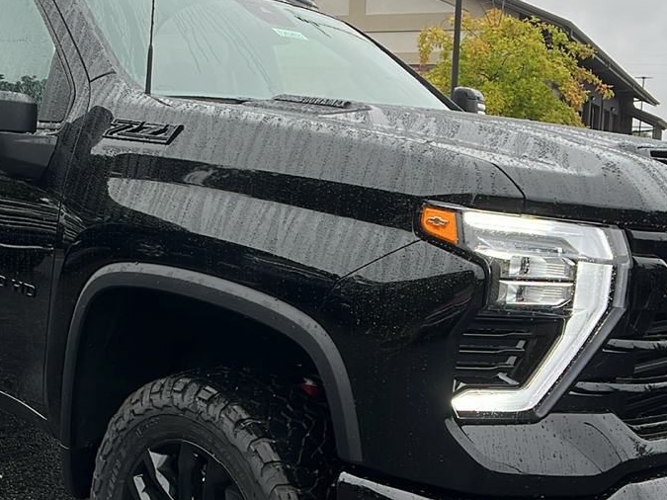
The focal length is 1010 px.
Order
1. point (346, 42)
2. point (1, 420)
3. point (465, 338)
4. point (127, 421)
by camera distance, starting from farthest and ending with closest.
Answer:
point (1, 420)
point (346, 42)
point (127, 421)
point (465, 338)

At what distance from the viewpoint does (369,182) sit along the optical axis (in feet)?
6.74

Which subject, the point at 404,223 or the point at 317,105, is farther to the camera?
the point at 317,105

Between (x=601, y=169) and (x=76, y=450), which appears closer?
(x=601, y=169)

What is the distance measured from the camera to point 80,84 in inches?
110

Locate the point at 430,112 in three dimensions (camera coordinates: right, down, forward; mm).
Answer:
(253, -363, 2728)

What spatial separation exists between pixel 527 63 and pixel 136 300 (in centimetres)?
1594

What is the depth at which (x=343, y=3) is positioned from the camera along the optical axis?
2808 cm

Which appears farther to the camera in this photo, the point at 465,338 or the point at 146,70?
the point at 146,70

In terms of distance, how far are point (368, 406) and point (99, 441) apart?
108 cm

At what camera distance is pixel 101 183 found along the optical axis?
258 cm

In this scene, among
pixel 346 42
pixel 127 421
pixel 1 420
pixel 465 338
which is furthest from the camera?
pixel 1 420

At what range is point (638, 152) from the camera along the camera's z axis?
2257mm

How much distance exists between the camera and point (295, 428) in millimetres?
2198

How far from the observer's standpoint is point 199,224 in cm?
229

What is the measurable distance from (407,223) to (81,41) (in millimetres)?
1356

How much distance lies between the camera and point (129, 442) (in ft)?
8.08

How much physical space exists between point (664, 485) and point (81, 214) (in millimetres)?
1537

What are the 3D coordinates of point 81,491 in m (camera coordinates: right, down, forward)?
(-0.72, 0.69, 2.80)

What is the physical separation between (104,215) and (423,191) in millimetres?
930

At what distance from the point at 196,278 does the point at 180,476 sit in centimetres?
49

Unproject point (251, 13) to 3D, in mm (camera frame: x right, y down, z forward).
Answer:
(-285, -810, 3513)

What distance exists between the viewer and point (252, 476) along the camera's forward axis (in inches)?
84.7
